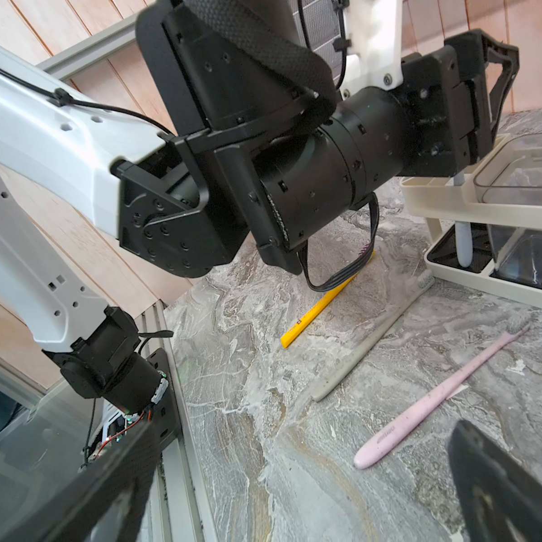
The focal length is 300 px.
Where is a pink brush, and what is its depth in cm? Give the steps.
Location: (393, 433)
Edges: (356, 465), (528, 317)
Span in pixels = √((528 − 356)² + (465 − 317)²) = 227 px
Actual span ≈ 18.7 cm
Distance = focal length × actual span ÷ span in pixels = 300 × 18.7 ÷ 227 = 24.7 cm
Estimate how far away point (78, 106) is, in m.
0.190
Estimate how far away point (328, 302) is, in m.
0.410
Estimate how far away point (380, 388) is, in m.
0.288
